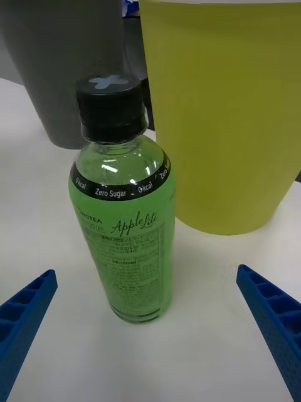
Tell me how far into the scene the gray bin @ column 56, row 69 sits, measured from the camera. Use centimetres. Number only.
35.2
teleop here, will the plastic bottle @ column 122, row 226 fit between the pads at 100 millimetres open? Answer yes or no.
yes
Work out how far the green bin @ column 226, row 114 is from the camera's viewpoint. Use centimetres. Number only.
18.7
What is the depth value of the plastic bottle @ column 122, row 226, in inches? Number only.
5.1
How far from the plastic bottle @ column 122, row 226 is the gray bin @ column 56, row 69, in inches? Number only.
12.8
